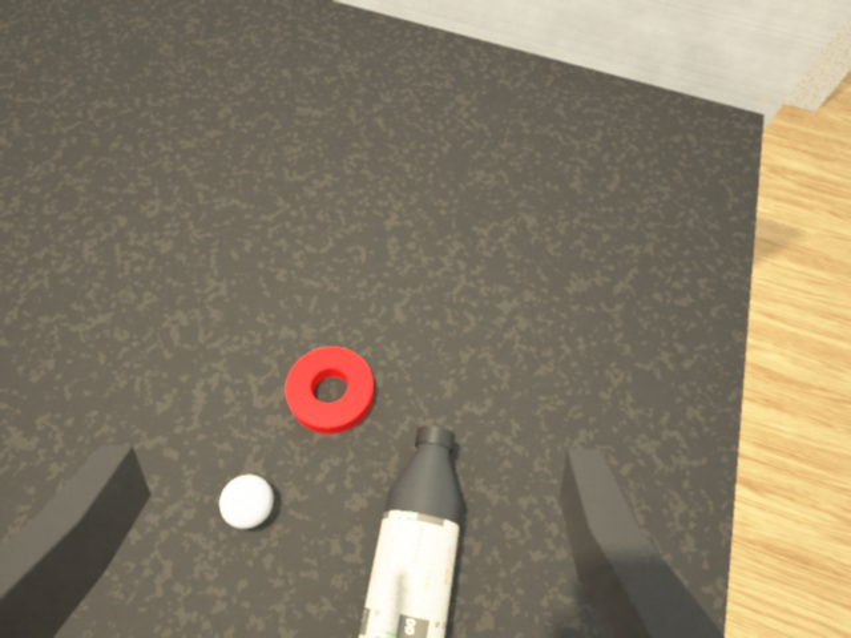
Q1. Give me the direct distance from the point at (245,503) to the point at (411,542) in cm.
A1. approx. 12cm

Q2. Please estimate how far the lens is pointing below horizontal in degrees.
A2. approx. 61 degrees

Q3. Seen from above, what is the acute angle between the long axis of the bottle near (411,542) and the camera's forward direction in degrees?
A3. approx. 5 degrees

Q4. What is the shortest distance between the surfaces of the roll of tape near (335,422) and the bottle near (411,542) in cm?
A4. approx. 5cm

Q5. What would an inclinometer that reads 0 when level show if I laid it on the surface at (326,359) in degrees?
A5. approx. 0 degrees

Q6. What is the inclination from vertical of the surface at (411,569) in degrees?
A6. approx. 87 degrees

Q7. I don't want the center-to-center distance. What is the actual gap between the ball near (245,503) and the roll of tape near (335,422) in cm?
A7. approx. 5cm

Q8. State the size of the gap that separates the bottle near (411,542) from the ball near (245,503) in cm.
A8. approx. 8cm

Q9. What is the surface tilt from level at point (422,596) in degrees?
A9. approx. 18 degrees

